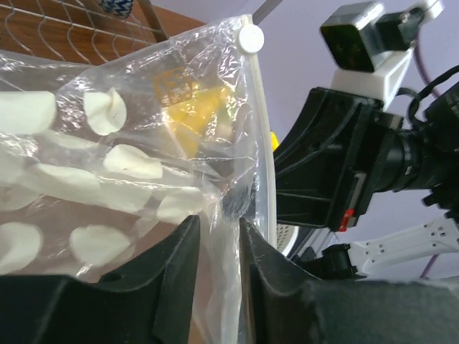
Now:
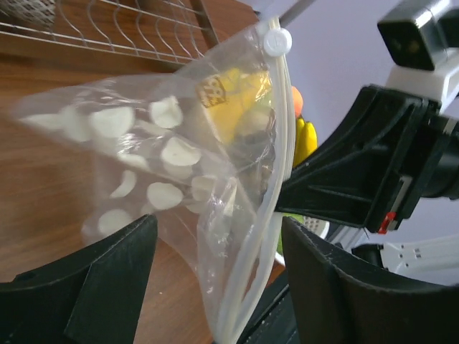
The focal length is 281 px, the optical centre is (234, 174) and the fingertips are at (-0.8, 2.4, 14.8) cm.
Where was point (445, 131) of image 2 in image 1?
[391, 127]
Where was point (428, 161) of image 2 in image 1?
[378, 157]
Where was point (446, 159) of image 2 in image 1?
[392, 154]
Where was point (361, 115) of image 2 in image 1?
[313, 117]
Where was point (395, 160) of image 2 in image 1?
[349, 158]
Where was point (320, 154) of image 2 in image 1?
[278, 157]
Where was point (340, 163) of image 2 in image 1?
[298, 165]
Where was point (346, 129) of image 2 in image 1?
[300, 131]
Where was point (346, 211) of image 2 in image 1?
[307, 213]
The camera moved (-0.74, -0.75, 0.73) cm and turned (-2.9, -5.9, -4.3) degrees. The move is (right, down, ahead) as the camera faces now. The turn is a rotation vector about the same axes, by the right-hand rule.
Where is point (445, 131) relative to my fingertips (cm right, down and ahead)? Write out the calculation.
In image 1: (391, 127)
Lens distortion: small
Corrected for the turn = (391, 127) rotated by (2.9, 5.9, 4.3) degrees = (437, 123)
Parallax in x = 437 - 445 = -8 px, too small to triangulate
Depth ≈ 17.3 cm
Right of the camera ≈ 13.2 cm
Down from the camera ≈ -2.7 cm
From the fingertips = (right, down, depth) - fingertips = (13.2, -2.7, 17.3) - (-0.8, 2.4, 14.8) = (14.0, -5.1, 2.5) cm
Is that point where the fingertips would close? no
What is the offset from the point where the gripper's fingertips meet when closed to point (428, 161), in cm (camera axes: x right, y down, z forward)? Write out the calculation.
In image 1: (378, 157)
Lens distortion: small
Corrected for the turn = (378, 157) rotated by (2.9, 5.9, 4.3) degrees = (419, 154)
Parallax in x = 419 - 428 = -9 px, too small to triangulate
Depth ≈ 18.4 cm
Right of the camera ≈ 12.9 cm
Down from the camera ≈ -0.8 cm
From the fingertips = (right, down, depth) - fingertips = (12.9, -0.8, 18.4) - (-0.8, 2.4, 14.8) = (13.7, -3.2, 3.6) cm
Is that point where the fingertips would close? no
